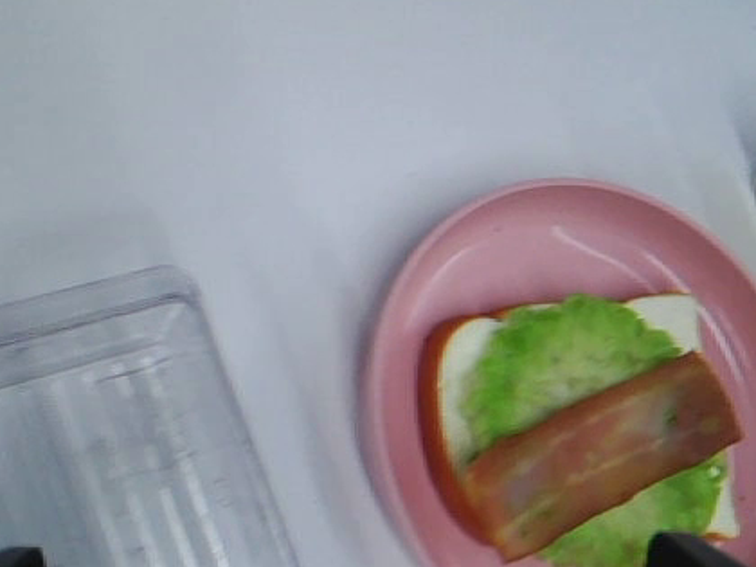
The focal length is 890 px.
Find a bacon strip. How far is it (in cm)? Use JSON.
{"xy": [558, 472], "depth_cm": 34.7}
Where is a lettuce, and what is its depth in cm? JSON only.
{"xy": [551, 355], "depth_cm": 36.4}
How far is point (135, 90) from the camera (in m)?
0.36
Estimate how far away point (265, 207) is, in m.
0.37
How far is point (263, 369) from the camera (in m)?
0.35
